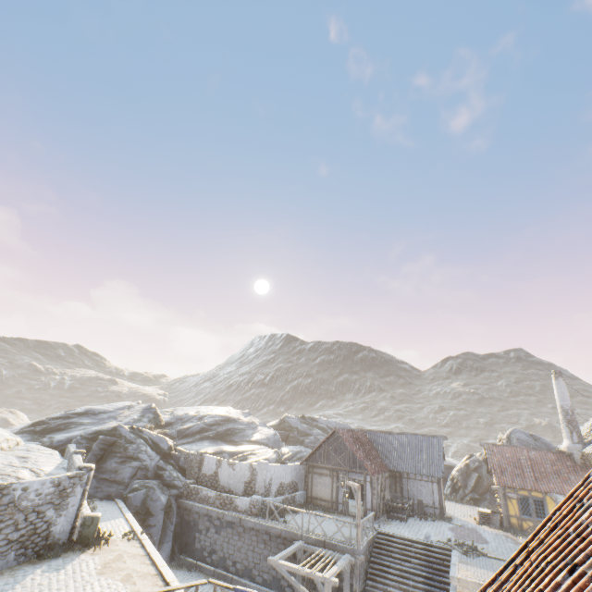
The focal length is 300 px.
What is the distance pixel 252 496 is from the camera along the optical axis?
66.5 feet

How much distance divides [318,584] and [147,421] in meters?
23.5

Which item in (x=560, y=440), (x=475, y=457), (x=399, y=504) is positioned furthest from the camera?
(x=560, y=440)

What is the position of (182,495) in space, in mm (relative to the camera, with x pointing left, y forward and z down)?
(8703, 22734, 15310)

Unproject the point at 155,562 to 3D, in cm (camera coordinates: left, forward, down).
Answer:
(591, 1248, 1126)

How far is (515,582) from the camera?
208 inches

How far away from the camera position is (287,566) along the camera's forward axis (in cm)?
1431

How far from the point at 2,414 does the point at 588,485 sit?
4257 inches

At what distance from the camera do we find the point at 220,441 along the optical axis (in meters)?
33.2

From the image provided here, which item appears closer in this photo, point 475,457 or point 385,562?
point 385,562

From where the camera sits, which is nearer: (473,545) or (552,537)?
(552,537)

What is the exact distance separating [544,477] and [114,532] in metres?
29.4

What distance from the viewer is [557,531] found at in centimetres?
552

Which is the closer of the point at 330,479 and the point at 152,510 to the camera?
the point at 152,510

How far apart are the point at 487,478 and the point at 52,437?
41.4 metres

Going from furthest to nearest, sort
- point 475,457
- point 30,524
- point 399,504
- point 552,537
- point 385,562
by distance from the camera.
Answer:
point 475,457, point 399,504, point 385,562, point 30,524, point 552,537

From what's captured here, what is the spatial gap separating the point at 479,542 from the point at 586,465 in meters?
11.3

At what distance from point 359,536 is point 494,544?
980 cm

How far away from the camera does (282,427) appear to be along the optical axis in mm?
44312

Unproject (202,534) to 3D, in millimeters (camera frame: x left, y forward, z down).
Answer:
(6492, 20469, 16471)

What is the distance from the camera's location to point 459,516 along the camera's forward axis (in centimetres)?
2484

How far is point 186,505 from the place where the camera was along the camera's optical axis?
21844 mm

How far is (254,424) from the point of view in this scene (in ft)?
129
